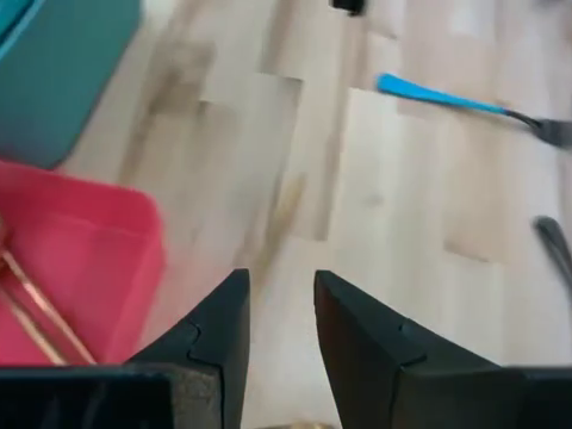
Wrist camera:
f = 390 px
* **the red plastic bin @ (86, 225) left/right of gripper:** Left
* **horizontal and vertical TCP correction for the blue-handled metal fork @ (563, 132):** 261 mm to the right / 12 mm up
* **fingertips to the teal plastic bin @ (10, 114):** 227 mm
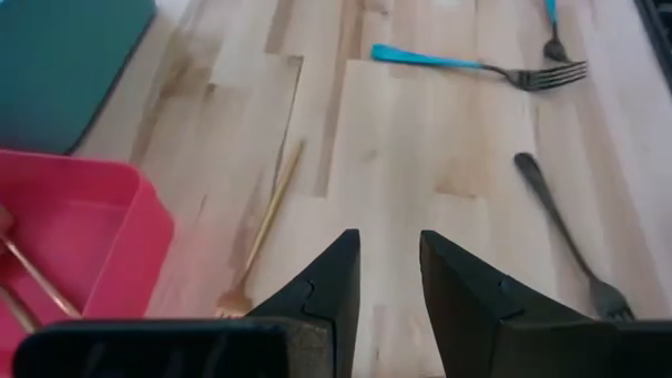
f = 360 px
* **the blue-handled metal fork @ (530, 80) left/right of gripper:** Right
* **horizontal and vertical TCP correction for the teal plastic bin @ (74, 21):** 235 mm to the left / 79 mm up
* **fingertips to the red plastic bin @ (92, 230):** 278 mm
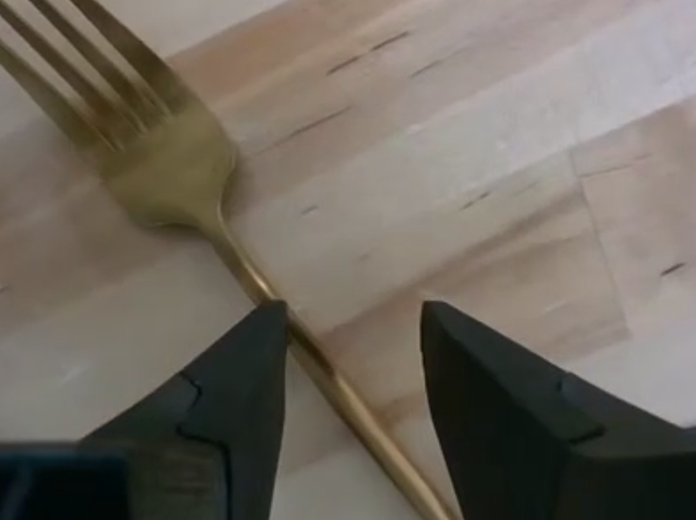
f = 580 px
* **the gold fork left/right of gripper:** Left
